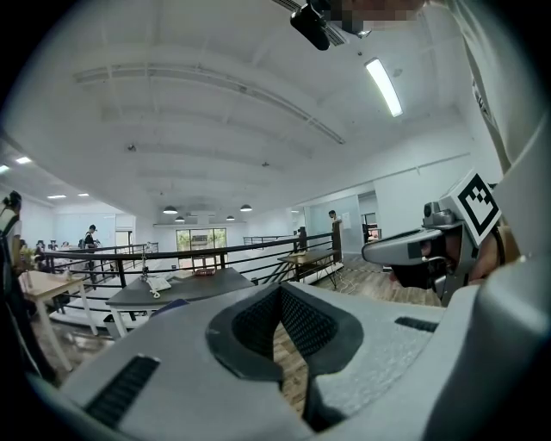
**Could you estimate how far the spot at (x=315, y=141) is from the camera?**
3407 mm from the camera.

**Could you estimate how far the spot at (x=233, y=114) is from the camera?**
2275 mm from the camera.

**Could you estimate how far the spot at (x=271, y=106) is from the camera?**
1924 mm from the camera.

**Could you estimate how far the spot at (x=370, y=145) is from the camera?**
2564 mm from the camera.

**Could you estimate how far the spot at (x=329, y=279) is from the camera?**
2694 mm from the camera.

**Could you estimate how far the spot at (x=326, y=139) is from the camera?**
3282 mm from the camera.

